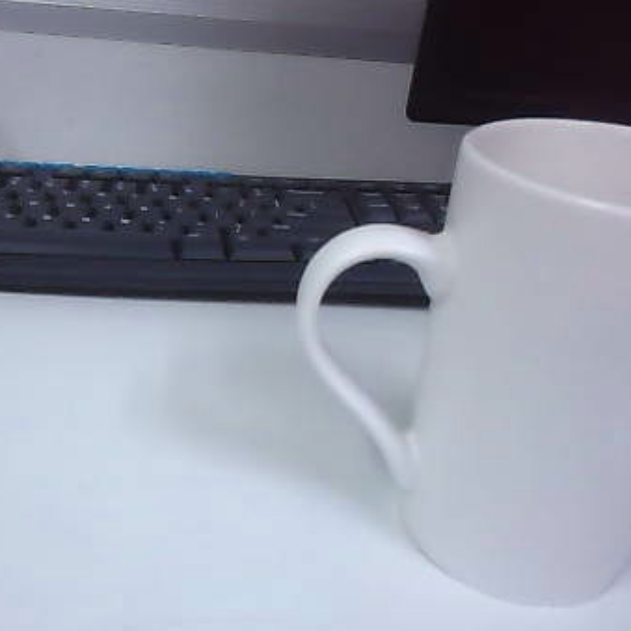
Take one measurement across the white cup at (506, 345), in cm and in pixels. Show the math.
Physical size ≈ 13.5 cm
Edges: (408, 526), (625, 127)
Size in pixels = √((625 - 408)² + (526 - 127)²) = 454 px
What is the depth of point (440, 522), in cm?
25.5
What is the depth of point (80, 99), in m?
0.59
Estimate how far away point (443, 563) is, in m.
0.26
